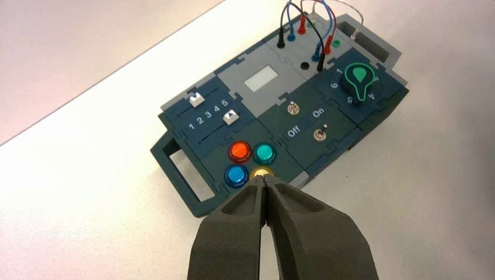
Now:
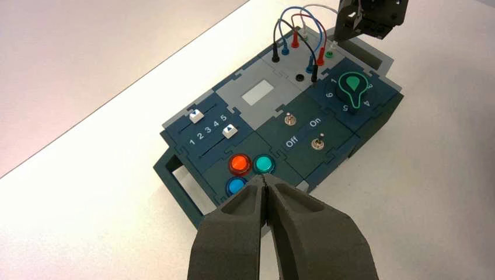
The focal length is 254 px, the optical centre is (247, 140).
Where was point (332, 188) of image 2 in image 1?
[330, 179]
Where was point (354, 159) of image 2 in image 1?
[353, 152]
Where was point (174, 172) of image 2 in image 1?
[171, 156]
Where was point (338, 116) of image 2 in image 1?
[342, 107]
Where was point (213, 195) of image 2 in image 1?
[211, 182]
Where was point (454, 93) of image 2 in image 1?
[457, 90]
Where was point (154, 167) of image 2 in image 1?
[151, 150]
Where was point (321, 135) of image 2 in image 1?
[325, 126]
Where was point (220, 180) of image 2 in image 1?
[219, 167]
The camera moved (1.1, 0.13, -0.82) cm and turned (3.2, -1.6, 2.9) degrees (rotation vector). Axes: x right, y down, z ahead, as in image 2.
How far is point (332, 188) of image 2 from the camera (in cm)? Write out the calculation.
Match in image 1: (330, 179)
Lens distortion: small
Without the rotation = (330, 179) rotated by (-3.2, 1.6, -2.9) degrees = (341, 190)
Shift in x = 341 − 332 = 9 px, too small to triangulate
Depth ≈ 41.2 cm
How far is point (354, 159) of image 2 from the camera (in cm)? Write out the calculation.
Match in image 1: (353, 152)
Lens distortion: small
Without the rotation = (353, 152) rotated by (-3.2, 1.6, -2.9) degrees = (363, 161)
Shift in x = 363 − 354 = 9 px, too small to triangulate
Depth ≈ 42.7 cm
